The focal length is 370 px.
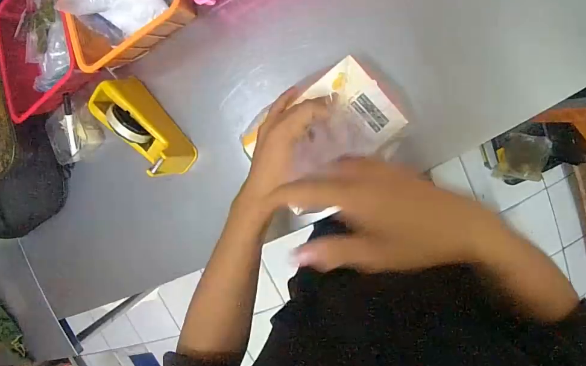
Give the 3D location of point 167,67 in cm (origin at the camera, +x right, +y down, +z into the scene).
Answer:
(-23.0, -20.6, 62.8)

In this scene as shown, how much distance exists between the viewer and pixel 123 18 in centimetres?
54.9

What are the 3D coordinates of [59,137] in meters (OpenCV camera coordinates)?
(-0.465, -0.081, 0.631)

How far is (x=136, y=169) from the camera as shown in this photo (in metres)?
0.700

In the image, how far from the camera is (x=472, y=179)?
127.6cm

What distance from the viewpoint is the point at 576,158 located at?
32.93 inches

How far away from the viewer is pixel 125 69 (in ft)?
2.078

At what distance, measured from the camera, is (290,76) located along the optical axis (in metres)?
0.608

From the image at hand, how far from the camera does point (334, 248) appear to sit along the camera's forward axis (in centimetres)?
26.4

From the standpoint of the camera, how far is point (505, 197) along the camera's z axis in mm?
1284

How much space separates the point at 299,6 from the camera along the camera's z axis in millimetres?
583
